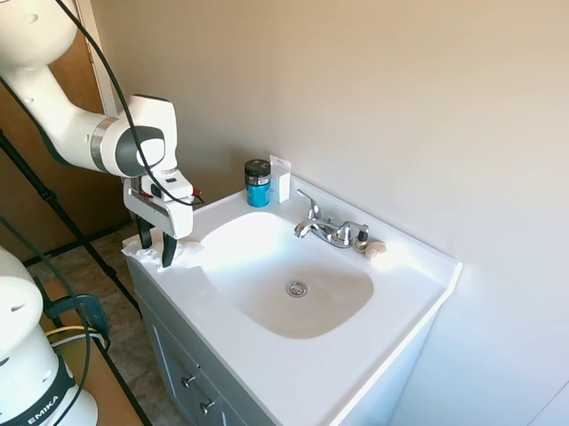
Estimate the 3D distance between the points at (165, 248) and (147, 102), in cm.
29.1
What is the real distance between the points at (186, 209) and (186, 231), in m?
0.043
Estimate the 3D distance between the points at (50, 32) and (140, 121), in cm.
20.4
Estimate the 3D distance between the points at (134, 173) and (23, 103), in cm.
17.6
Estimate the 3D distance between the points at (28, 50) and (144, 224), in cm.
43.7
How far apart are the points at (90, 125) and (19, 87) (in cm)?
10.1
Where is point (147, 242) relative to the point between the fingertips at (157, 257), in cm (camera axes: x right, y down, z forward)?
-2.8, -3.3, 1.2
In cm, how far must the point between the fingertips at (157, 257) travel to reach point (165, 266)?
4.9
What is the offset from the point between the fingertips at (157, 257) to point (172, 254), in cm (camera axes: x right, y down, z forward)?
4.5, -1.3, -4.1
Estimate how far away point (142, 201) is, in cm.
72.3
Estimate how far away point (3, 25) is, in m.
0.357
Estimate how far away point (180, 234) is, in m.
0.675
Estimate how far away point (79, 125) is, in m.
0.560
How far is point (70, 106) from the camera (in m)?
0.572
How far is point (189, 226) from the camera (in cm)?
68.6
